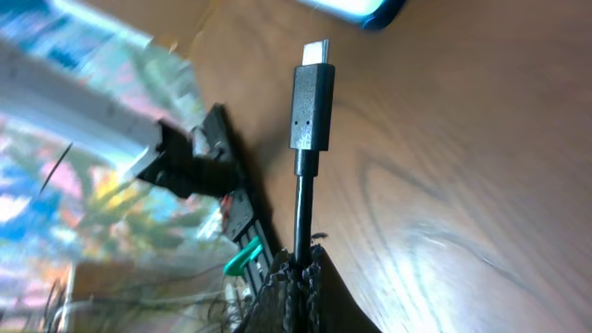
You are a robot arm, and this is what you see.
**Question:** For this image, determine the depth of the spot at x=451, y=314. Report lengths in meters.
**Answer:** Around 0.239m.

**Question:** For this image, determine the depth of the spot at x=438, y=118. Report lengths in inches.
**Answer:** I'd estimate 11.3in.

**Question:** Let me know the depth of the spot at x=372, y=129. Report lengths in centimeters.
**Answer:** Its depth is about 33.9cm.

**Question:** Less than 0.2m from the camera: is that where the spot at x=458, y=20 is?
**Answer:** Nope.

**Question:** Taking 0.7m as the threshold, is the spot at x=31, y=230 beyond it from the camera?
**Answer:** Yep.

